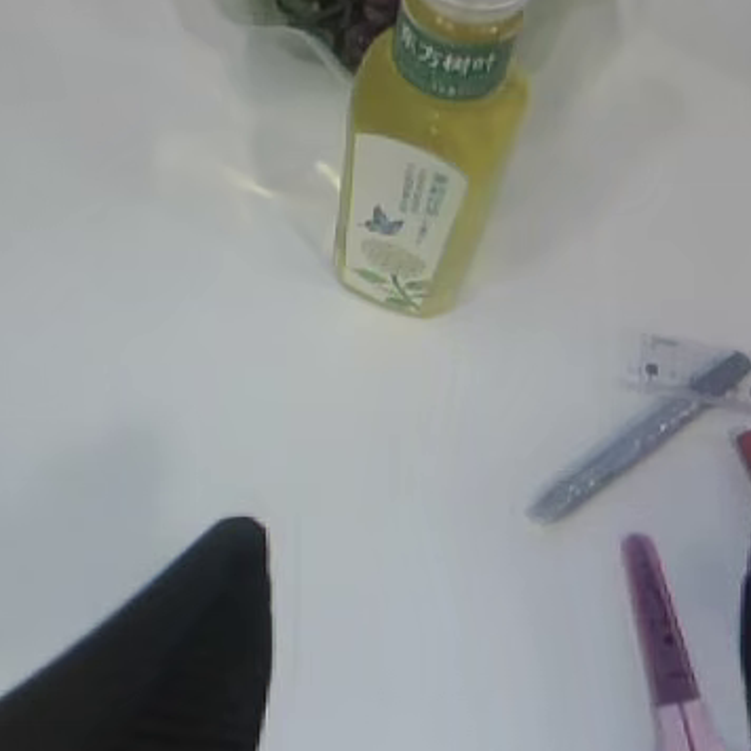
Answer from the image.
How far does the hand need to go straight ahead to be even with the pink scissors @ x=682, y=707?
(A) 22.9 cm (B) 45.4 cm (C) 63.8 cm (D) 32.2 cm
(A) 22.9 cm

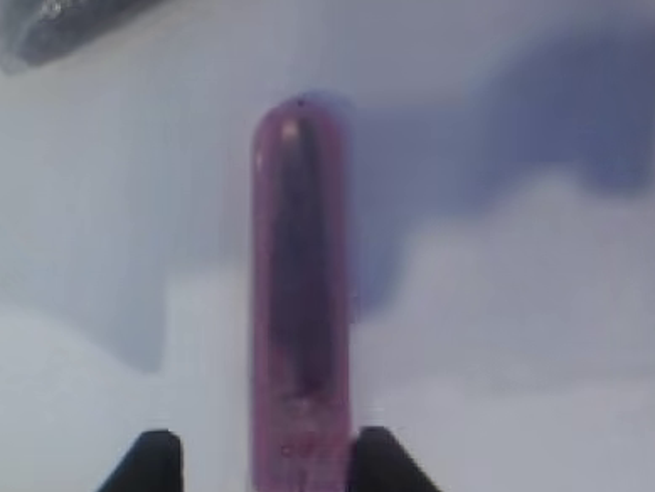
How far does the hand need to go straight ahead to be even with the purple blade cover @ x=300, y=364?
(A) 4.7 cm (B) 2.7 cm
(B) 2.7 cm

